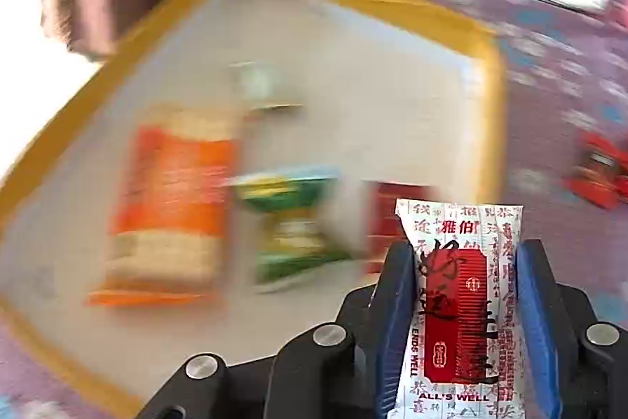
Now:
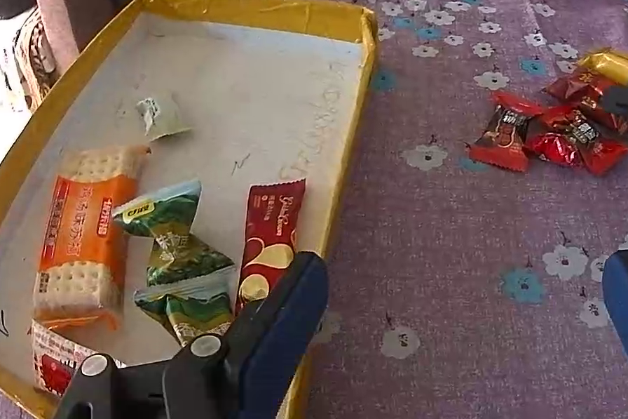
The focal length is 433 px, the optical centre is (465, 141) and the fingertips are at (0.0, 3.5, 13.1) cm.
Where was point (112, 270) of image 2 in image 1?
[219, 245]
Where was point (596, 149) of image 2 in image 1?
out of view
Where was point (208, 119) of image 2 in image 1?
[316, 99]
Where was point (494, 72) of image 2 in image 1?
[580, 111]
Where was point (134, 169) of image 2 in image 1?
[241, 137]
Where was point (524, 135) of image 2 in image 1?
[608, 175]
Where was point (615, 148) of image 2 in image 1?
out of view
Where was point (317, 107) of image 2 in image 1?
[430, 111]
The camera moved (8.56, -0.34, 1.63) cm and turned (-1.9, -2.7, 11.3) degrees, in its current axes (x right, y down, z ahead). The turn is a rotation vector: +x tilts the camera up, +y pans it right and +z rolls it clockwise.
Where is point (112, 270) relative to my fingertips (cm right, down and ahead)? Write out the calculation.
Match in image 1: (219, 245)
Lens distortion: too large to triangulate
Depth by eye ~ 15.7 cm
Right of the camera ~ -17.8 cm
Down from the camera ~ 6.5 cm
Offset = (right, down, depth) - fingertips = (-17.8, 6.5, 15.7) - (0.0, 3.5, 13.1) = (-17.8, 3.0, 2.6) cm
Is that point where the fingertips would close? no
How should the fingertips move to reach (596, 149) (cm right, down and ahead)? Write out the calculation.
Match in image 1: out of view, so can't triangulate
Depth by eye ~ 28.6 cm
Right of the camera ~ 9.0 cm
Down from the camera ~ 0.5 cm
Offset = (right, down, depth) - fingertips = (9.0, 0.5, 28.6) - (0.0, 3.5, 13.1) = (9.0, -3.0, 15.5) cm
Is that point where the fingertips would close? no
